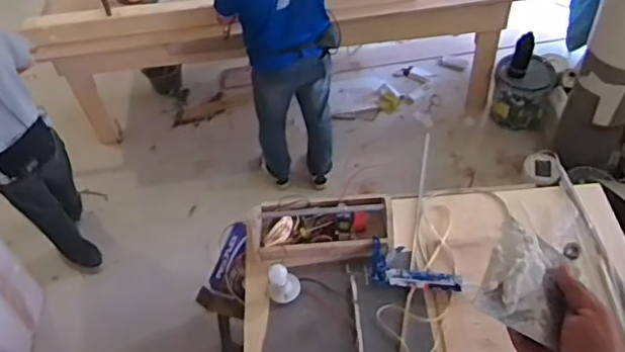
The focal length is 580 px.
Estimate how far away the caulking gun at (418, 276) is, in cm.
172.6
